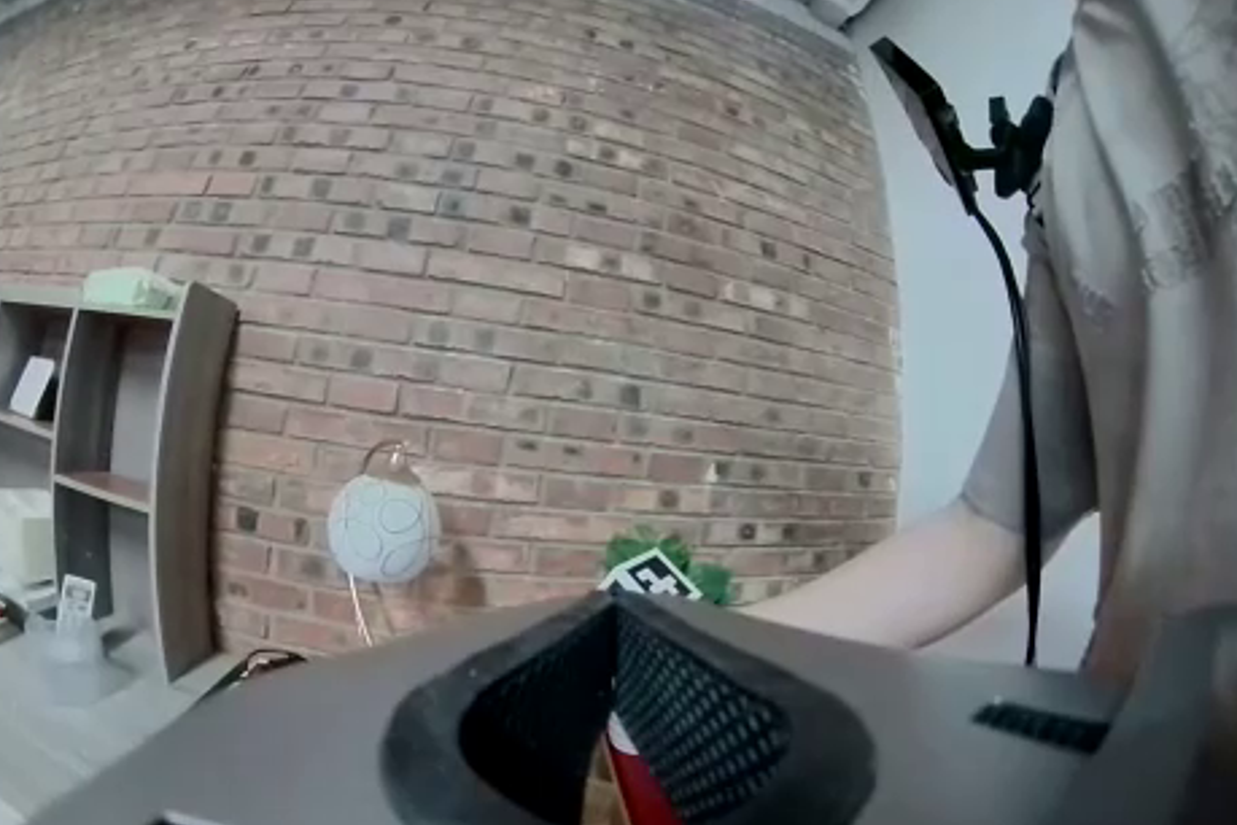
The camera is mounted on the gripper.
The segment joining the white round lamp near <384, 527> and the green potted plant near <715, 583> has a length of 48.2 centimetres.
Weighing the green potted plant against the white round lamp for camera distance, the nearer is the white round lamp.
